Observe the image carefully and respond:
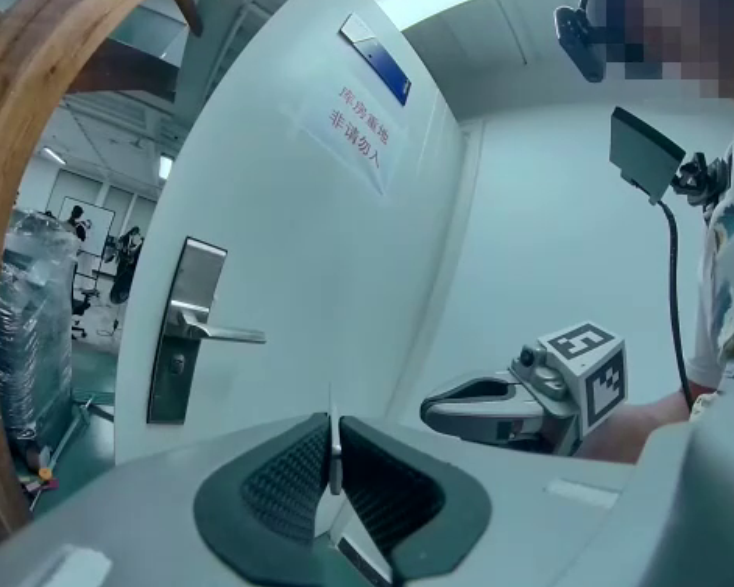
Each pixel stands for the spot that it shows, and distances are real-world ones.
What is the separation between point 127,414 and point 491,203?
1203 mm

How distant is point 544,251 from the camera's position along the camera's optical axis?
0.715m

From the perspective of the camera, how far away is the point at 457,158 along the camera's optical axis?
90.3 cm

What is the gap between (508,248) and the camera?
0.788 m

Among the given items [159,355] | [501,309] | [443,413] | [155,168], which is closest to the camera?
[443,413]

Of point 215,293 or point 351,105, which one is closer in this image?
point 215,293

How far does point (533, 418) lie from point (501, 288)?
69.6 centimetres

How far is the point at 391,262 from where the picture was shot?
690 mm

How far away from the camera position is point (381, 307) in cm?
69.2

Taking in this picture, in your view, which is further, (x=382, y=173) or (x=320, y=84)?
(x=382, y=173)

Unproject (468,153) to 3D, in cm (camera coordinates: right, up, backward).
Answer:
(45.8, 61.6, -93.8)

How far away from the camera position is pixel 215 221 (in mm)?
320

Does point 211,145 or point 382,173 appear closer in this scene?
point 211,145

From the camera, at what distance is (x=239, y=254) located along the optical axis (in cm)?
36.1

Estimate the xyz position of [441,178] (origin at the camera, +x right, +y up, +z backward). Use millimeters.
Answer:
(285, 429, -830)

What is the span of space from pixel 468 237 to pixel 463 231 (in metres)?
0.033

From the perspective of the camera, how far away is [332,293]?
540mm

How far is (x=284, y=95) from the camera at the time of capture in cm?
35.1

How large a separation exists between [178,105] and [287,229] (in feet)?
7.936

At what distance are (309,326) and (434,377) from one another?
21.61 inches

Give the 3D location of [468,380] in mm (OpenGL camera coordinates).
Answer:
(109, -91, -236)

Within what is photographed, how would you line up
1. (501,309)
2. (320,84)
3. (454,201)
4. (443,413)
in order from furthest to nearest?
(454,201) → (501,309) → (320,84) → (443,413)

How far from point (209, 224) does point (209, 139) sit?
0.139 m
